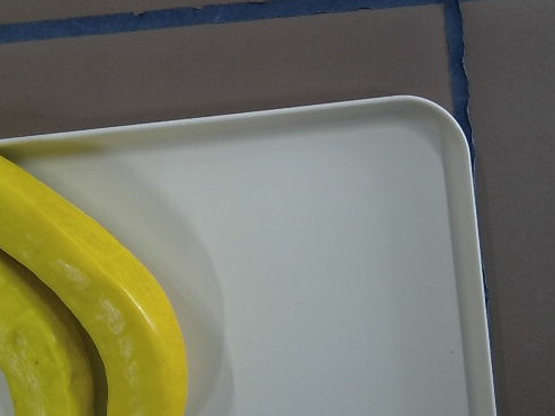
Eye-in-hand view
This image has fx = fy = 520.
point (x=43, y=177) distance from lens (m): 0.278
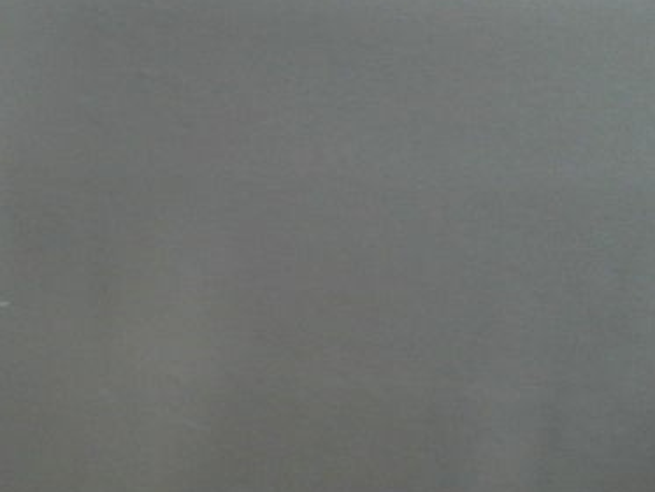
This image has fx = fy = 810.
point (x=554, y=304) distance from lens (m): 0.312
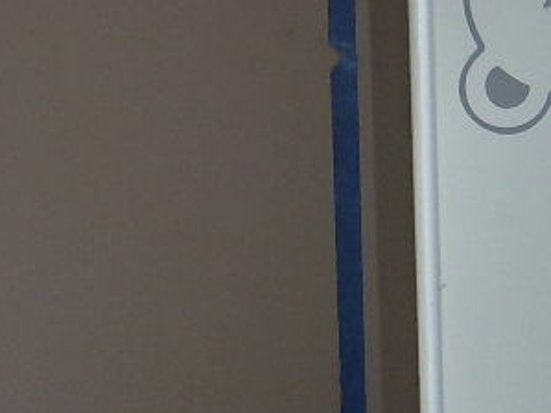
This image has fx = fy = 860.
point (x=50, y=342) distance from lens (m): 0.322
